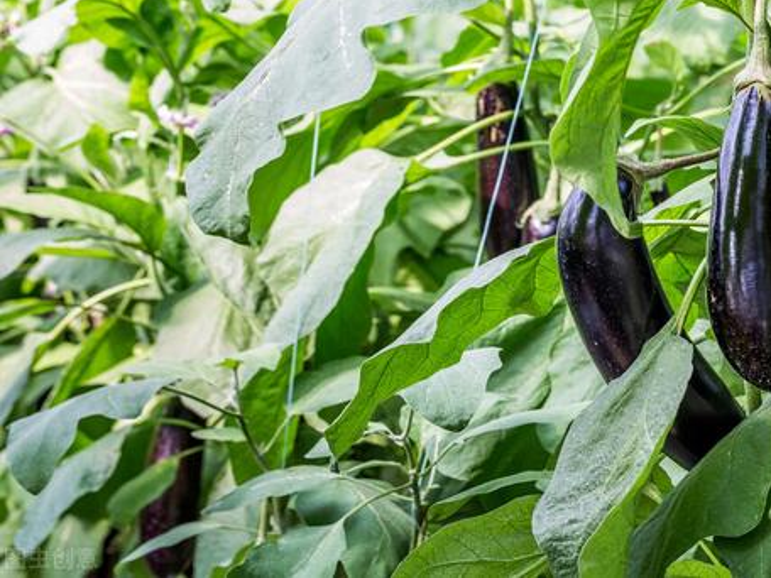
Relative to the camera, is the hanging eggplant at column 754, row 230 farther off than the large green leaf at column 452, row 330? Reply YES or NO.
NO.
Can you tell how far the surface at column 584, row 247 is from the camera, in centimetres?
The surface at column 584, row 247 sits about 149 centimetres away.
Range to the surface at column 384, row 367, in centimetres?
Close to 155 centimetres.
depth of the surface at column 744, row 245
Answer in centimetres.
About 135 centimetres.
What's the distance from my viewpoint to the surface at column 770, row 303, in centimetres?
135 centimetres, roughly.
